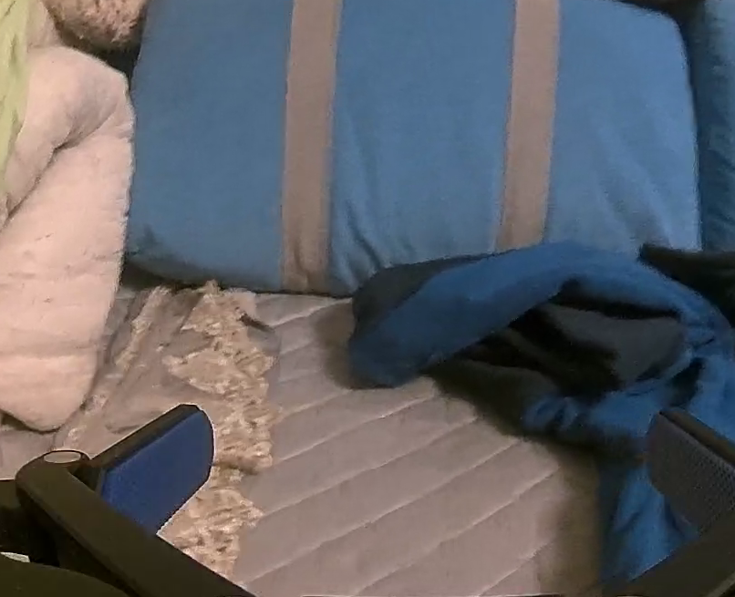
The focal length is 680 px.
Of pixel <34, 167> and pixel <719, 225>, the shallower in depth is pixel <34, 167>.
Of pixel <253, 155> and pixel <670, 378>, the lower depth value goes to pixel <670, 378>.
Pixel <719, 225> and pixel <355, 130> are 36.3 cm apart.
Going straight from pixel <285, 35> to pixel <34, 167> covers 24.9 cm.
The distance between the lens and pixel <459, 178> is 57.7 cm.
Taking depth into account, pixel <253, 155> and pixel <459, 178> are 17.9 cm apart.
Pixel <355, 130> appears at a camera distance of 56.9 cm.
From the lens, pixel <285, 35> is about 56.3 cm away.
